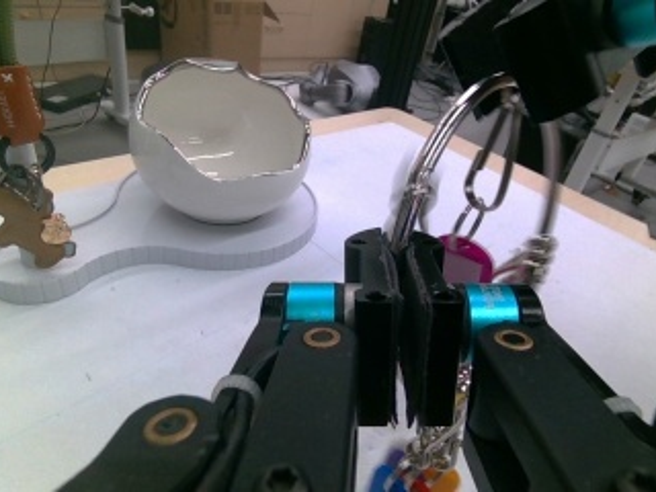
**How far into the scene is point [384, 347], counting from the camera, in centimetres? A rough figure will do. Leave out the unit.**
8

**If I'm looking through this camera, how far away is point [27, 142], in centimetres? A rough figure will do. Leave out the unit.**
23

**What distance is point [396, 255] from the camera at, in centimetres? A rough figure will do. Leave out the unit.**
11

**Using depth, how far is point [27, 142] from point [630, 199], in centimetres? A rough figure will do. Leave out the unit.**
261

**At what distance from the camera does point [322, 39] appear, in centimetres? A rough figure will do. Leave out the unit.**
309

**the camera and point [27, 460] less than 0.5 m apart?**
Yes.

